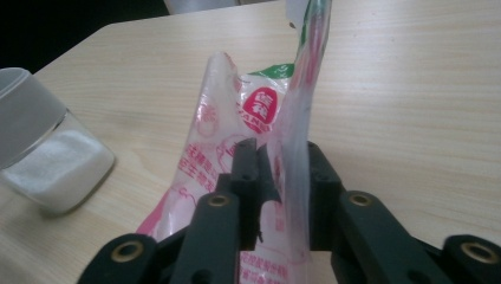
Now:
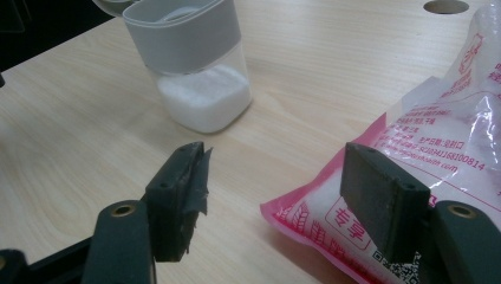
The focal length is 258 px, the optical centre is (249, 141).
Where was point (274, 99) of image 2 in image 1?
[137, 156]
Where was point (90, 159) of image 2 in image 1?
out of view
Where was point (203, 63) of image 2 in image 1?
[12, 154]
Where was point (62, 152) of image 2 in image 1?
out of view
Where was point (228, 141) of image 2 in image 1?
[84, 215]
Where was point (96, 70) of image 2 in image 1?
out of view
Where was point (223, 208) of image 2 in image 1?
out of view
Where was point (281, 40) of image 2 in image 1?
[158, 86]
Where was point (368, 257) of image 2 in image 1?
out of view
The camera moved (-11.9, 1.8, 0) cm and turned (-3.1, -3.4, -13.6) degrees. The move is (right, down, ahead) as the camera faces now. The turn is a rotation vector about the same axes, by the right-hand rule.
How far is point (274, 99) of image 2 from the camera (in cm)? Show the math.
Same point in image 1: (137, 156)
Lens distortion: small
With the camera's turn undone = (137, 156) rotated by (3.1, 3.4, 13.6) degrees = (156, 118)
Disparity in x = 156 - 274 = -118 px
Pixels from centre = 156 - 249 = -93 px
Depth = (focal length · move right - pixels from centre · move ahead) / disparity = (258 · (-11.9) - (-93) · 0) / (-118) = (-3070.2 - 0) / (-118) = -3070.2 / (-118) = 26.0 cm
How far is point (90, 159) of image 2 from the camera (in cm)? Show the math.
Same point in image 1: out of view, so can't triangulate
Estimated depth ≈ 24.4 cm
